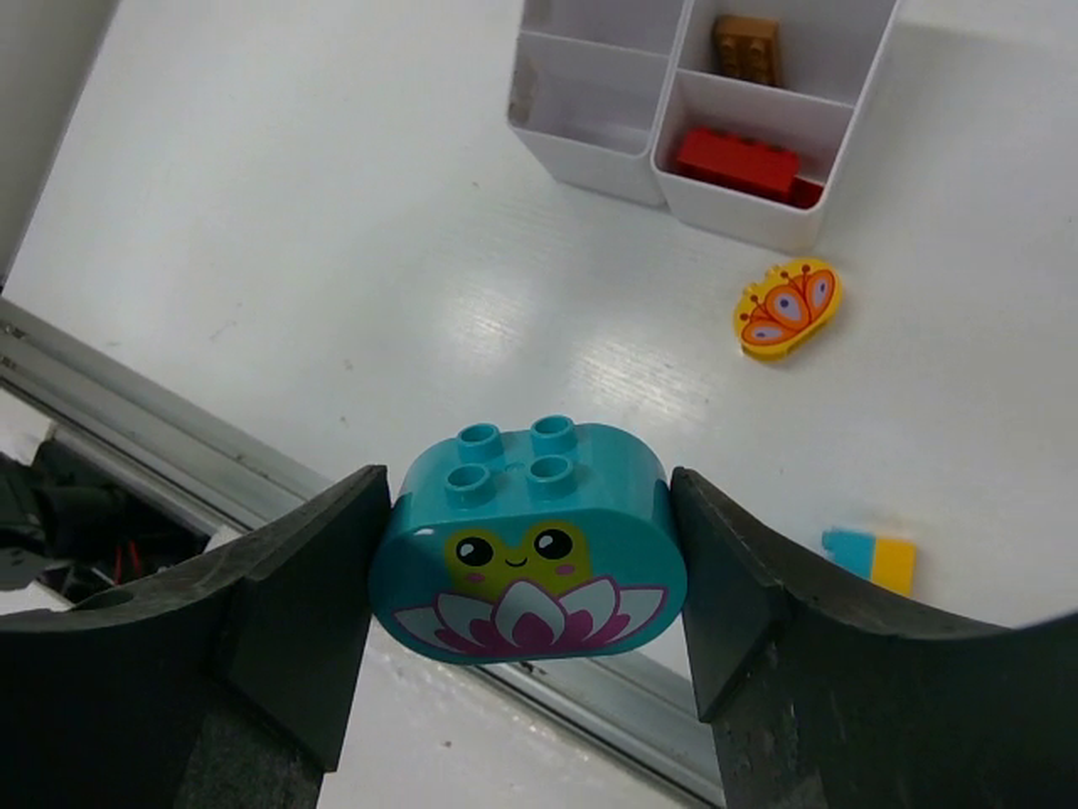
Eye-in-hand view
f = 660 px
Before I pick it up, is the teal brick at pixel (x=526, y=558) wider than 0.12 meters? No.
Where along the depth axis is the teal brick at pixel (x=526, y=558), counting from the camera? 12.2 centimeters.
